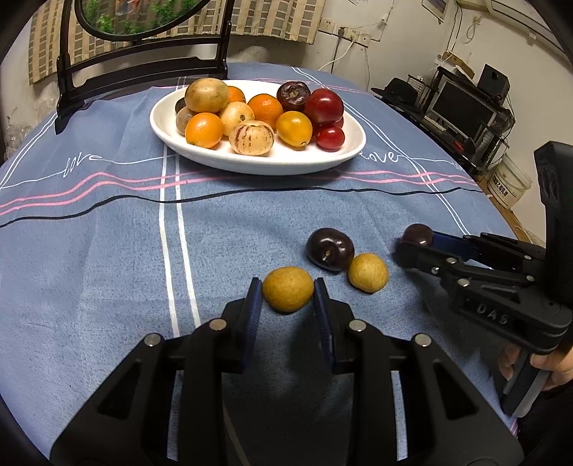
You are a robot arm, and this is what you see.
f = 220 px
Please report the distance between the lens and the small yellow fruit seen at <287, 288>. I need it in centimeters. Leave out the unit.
11.0

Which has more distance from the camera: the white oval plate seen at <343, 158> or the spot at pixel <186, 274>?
white oval plate seen at <343, 158>

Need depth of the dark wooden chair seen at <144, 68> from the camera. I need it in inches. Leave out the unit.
10.7

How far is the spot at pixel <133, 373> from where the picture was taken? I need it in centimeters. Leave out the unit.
4.7

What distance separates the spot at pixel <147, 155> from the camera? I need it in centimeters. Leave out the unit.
18.7

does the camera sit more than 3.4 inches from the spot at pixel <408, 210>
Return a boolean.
True

